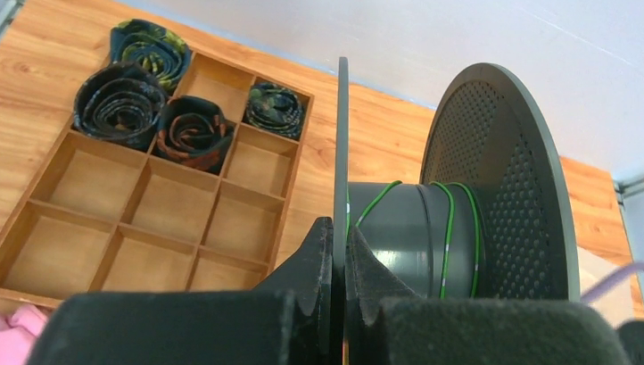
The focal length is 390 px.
(1) As seen in the photo, which lies farther from the camera: the bare wooden divider tray at column 135, row 225 or the matt dark-grey plastic spool at column 491, row 171?
Solution: bare wooden divider tray
(2) What is the distance between the camera and the spot at column 468, row 16? [inches]
Solution: 20.8
(3) Between the spot at column 546, row 78 and the spot at column 599, row 226, what's closest to the camera?
Solution: spot at column 546, row 78
